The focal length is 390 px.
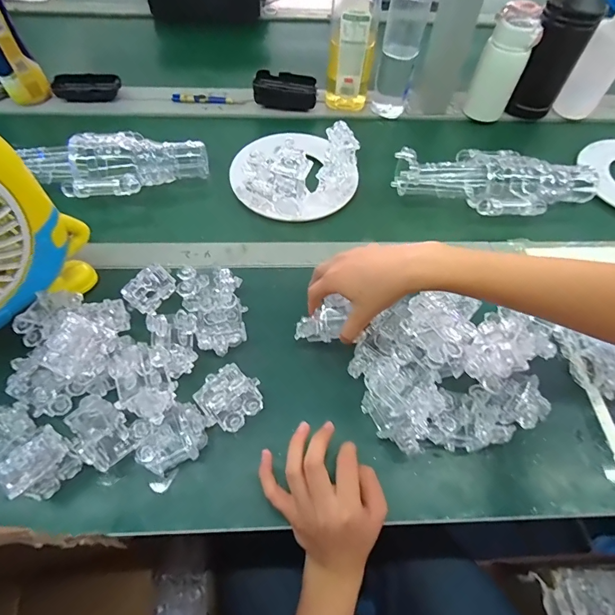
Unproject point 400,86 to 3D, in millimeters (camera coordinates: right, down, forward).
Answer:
(169, -405, 716)

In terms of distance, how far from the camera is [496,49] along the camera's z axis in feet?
2.049

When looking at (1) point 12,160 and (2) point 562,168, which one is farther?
(2) point 562,168

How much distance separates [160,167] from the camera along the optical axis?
0.565m

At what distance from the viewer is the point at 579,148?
0.716m

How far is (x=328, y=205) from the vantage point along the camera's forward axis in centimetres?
57.0

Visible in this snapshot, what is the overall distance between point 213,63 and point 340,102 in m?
0.418

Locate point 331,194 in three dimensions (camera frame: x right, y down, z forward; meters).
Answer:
(0.034, -0.162, 0.565)

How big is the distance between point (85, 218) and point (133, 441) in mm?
371

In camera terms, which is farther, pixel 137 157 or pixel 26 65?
pixel 26 65

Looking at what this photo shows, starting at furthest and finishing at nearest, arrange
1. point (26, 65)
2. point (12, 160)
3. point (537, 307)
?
point (26, 65), point (12, 160), point (537, 307)

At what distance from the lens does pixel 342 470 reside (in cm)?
33.0

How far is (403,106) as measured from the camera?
2.335 ft

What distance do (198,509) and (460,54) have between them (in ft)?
2.520

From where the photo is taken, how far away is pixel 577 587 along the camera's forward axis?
0.635 metres

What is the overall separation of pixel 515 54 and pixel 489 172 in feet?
0.756

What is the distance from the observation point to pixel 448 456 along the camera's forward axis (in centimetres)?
39.8

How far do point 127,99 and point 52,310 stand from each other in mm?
465

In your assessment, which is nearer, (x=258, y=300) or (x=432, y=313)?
(x=432, y=313)

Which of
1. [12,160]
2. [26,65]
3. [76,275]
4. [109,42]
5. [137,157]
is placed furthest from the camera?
[109,42]

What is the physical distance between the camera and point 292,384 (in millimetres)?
439

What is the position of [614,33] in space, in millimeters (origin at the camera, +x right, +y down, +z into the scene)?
(497, -444, 634)

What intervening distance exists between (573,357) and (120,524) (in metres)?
0.505
